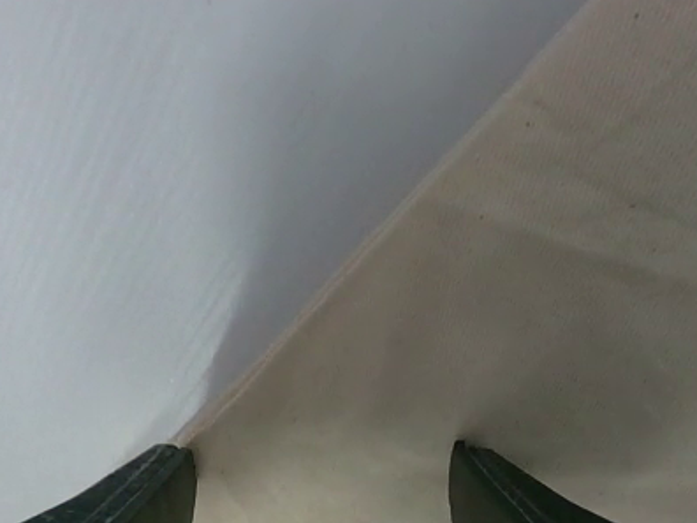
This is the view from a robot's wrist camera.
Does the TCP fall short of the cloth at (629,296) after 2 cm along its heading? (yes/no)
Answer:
No.
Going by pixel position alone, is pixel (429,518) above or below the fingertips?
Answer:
Below.
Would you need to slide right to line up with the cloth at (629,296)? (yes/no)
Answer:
Yes.
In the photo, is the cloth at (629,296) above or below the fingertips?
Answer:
Above.
